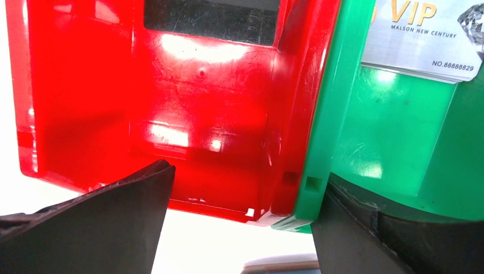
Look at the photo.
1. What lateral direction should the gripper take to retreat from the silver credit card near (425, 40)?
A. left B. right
A
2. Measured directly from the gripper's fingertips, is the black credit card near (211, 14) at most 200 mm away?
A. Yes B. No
A
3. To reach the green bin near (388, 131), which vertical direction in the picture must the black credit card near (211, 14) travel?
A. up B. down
B
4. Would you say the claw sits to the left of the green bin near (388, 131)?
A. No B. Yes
B
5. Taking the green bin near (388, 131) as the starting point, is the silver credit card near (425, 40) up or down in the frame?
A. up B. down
A
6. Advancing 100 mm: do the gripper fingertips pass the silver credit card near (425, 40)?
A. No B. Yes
B
